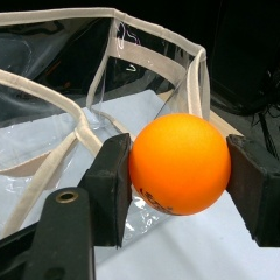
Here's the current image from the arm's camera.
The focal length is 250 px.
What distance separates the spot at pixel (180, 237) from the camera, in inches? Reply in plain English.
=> Along the camera's viewing axis, the spot at pixel (180, 237) is 12.1in out.
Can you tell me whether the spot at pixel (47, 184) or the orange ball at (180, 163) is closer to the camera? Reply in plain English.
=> From the camera's viewpoint, the closer of the spot at pixel (47, 184) and the orange ball at (180, 163) is the orange ball at (180, 163).
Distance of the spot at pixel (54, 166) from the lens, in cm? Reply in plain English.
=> In camera coordinates, the spot at pixel (54, 166) has a depth of 17.1cm.
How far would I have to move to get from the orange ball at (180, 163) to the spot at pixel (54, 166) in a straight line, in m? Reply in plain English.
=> Between the orange ball at (180, 163) and the spot at pixel (54, 166), the distance is 0.119m.
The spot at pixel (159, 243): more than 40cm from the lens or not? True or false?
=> false
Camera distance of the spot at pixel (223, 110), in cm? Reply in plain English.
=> The spot at pixel (223, 110) is at a depth of 161.6cm.
